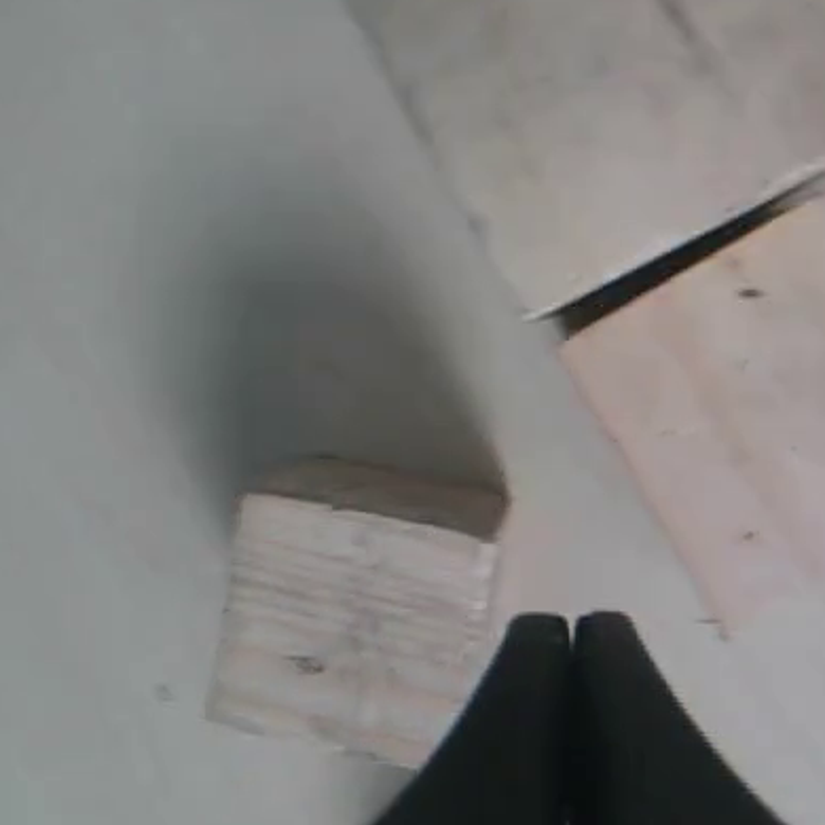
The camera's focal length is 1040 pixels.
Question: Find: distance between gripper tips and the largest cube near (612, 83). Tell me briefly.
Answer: Looks like 95 mm.

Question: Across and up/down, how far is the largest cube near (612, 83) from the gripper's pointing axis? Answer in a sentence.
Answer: It's 9 mm right and 61 mm up.

